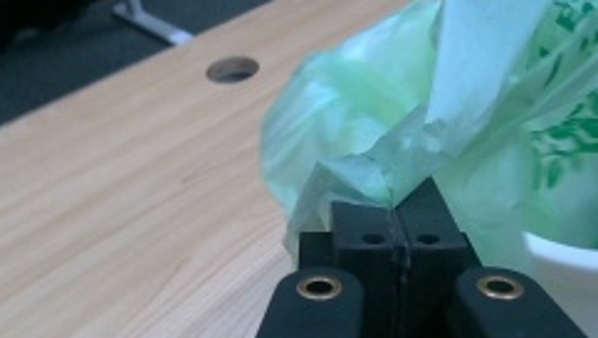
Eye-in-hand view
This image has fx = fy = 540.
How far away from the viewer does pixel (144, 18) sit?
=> About 208.1 cm.
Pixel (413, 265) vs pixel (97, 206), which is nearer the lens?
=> Pixel (413, 265).
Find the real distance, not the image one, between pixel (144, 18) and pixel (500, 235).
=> They're about 213.7 cm apart.
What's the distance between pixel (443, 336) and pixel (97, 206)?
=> Estimated: 33.8 cm.
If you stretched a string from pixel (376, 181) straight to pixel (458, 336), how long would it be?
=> Roughly 4.3 cm in a straight line.
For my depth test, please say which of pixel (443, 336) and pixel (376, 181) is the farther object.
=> The more distant is pixel (376, 181).
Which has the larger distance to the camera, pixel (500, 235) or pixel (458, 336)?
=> Pixel (500, 235), it's more distant.
